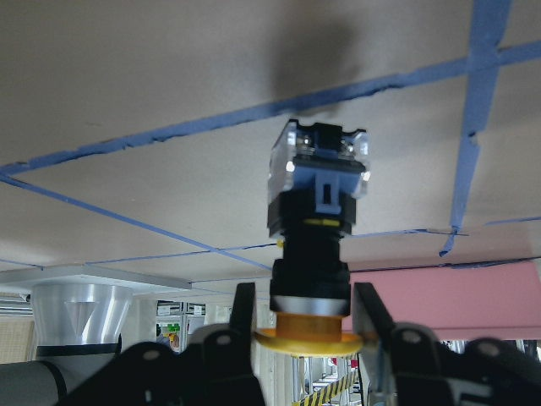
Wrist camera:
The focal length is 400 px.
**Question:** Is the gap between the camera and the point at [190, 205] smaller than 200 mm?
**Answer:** No.

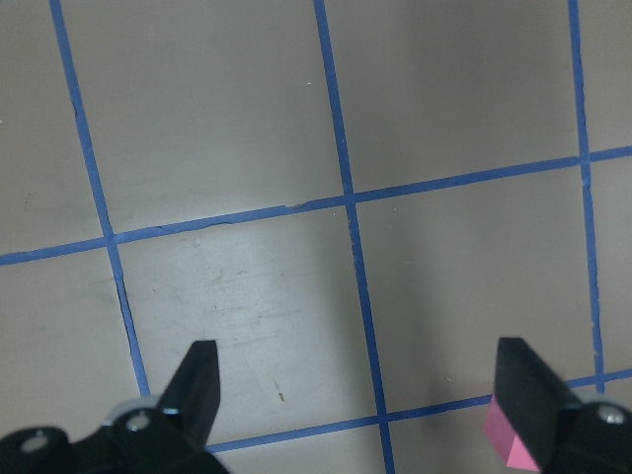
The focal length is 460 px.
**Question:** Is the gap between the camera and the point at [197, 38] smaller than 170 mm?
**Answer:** No.

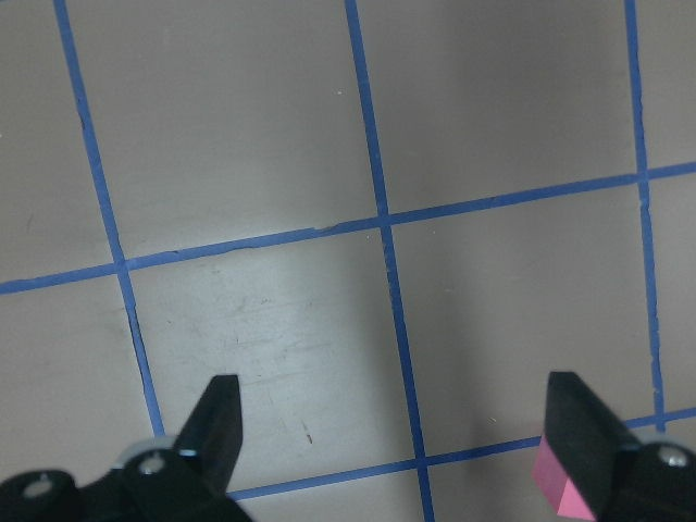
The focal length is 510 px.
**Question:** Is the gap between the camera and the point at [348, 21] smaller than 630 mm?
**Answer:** Yes.

